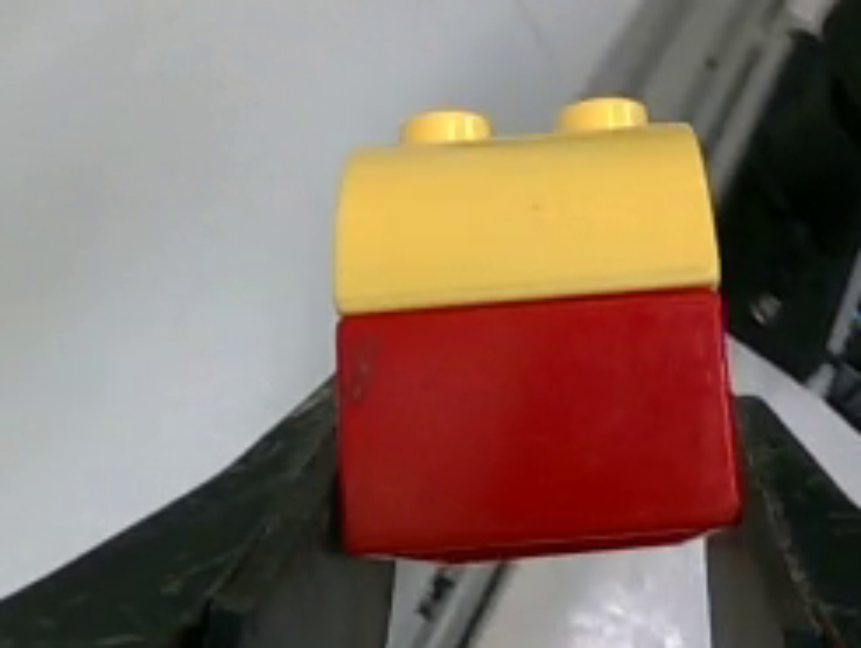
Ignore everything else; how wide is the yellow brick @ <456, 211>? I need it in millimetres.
14 millimetres.

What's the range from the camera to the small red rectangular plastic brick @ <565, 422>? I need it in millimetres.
111 millimetres.

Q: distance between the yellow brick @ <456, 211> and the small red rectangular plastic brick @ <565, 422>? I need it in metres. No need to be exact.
0.02 metres.

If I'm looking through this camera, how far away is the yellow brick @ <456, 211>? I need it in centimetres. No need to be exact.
12 centimetres.

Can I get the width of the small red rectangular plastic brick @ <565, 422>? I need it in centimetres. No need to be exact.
2 centimetres.

